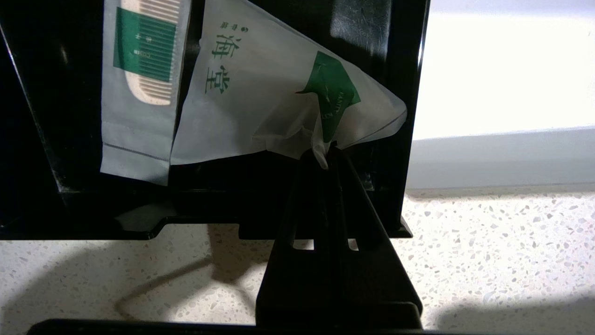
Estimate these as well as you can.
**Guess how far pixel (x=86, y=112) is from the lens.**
Measured from the camera, pixel (x=86, y=112) is 0.166 meters away.

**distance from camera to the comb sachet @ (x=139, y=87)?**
Looking through the camera, the comb sachet @ (x=139, y=87) is about 0.155 meters away.

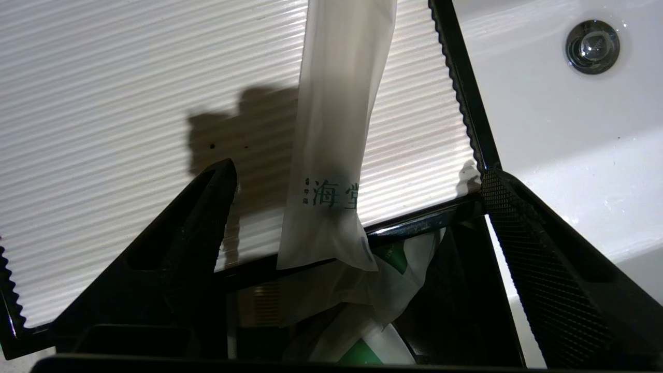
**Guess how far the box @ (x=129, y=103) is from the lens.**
Measured from the camera, the box @ (x=129, y=103) is 0.138 meters away.

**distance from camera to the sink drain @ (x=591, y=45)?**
Looking through the camera, the sink drain @ (x=591, y=45) is about 0.353 meters away.

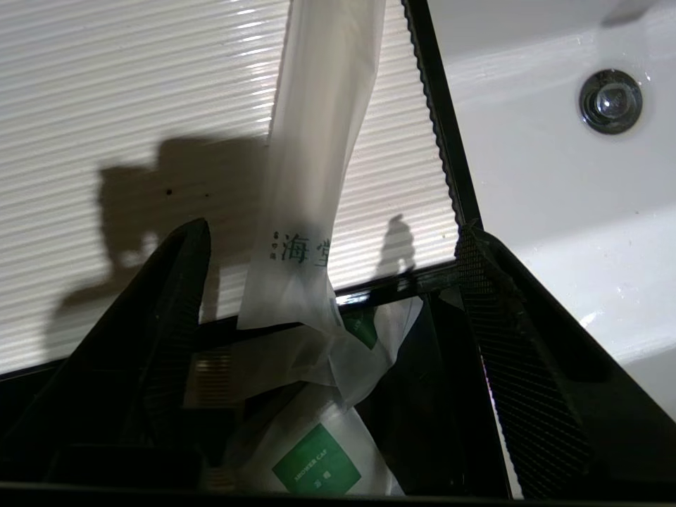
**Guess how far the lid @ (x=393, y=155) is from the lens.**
Measured from the camera, the lid @ (x=393, y=155) is 0.188 meters away.

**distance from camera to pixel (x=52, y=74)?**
Looking through the camera, pixel (x=52, y=74) is about 0.159 meters away.

